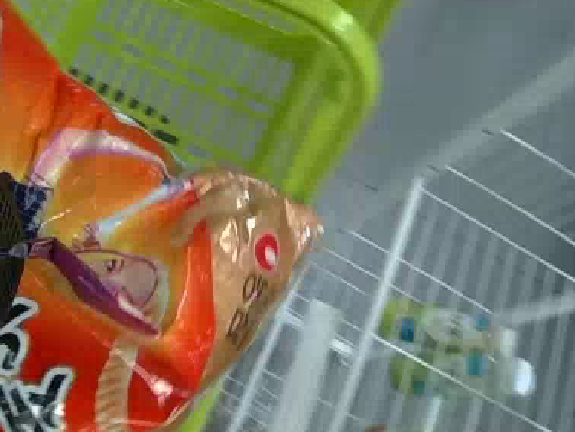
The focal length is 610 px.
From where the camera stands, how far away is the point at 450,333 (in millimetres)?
775

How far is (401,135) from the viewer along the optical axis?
1516 mm

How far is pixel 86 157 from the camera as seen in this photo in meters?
0.206

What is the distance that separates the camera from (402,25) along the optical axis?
1631mm

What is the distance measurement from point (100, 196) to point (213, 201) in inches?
1.55

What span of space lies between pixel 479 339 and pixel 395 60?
99.6 centimetres

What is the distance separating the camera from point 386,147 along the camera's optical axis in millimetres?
1488

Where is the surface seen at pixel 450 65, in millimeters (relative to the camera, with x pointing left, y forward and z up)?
(-420, 1645, 392)

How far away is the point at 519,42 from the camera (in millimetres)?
1763

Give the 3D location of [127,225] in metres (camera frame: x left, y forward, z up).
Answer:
(0.055, 0.204, -0.003)

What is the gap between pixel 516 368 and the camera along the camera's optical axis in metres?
0.683

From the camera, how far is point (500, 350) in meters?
0.722

